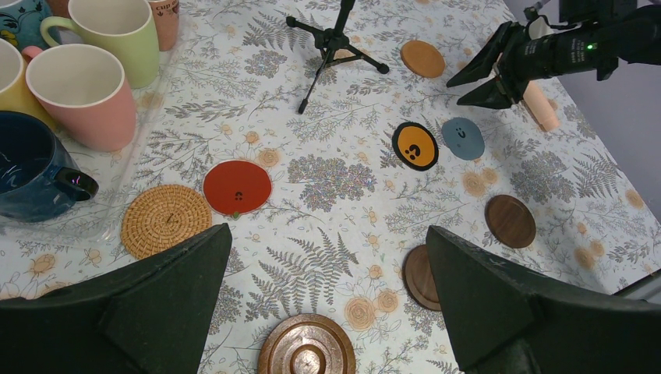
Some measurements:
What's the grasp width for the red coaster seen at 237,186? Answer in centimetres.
That'd be about 8.5 cm.
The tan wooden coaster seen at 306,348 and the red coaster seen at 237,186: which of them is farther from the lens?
The red coaster is the farther one.
